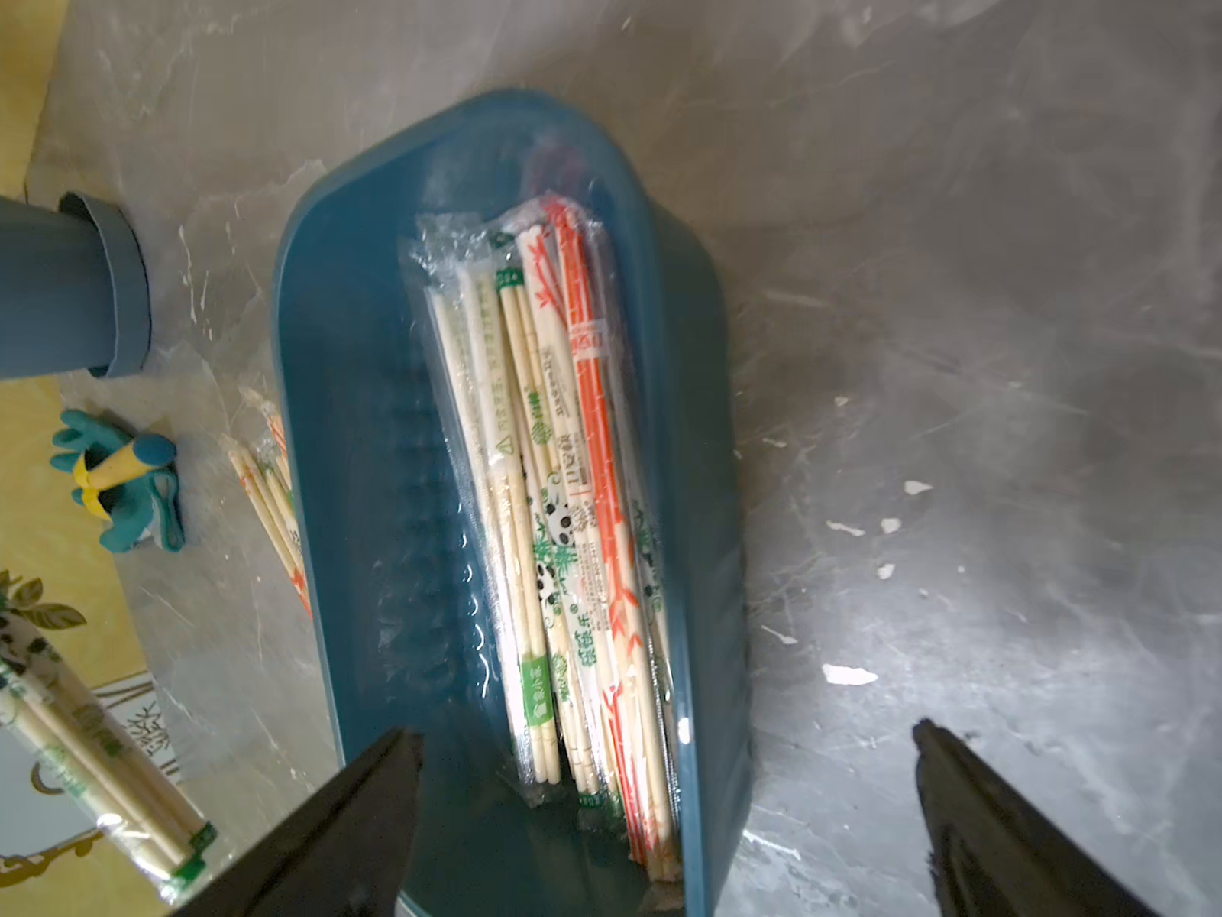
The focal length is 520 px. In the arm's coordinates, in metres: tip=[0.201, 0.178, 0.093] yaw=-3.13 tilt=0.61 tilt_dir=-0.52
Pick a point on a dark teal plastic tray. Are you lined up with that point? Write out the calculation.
Dark teal plastic tray: pixel (505, 857)
Where the gripper would land if it went straight down: (703, 688)
Error right in the image ≈ -0.093 m
Error up in the image ≈ -0.113 m
Image right, in the arm's axes = (cos(yaw), sin(yaw)) = (cos(-3.13), sin(-3.13)) = (-1.000, -0.012)
Image up, in the arm's axes = (-sin(yaw), cos(yaw)) = (0.012, -1.000)
Move = error right × image right + error up × image up = -0.093 × (-1.000, -0.012) + (-0.113) × (0.012, -1.000) = (0.092, 0.114) m
New position = tip + move = (0.201, 0.178) + (0.092, 0.114) = (0.293, 0.292) m
Length of the move = √(0.092² + 0.114²) = 0.146 m
Lined up (within 0.02 m)? 0.146 ≥ 0.02, so no
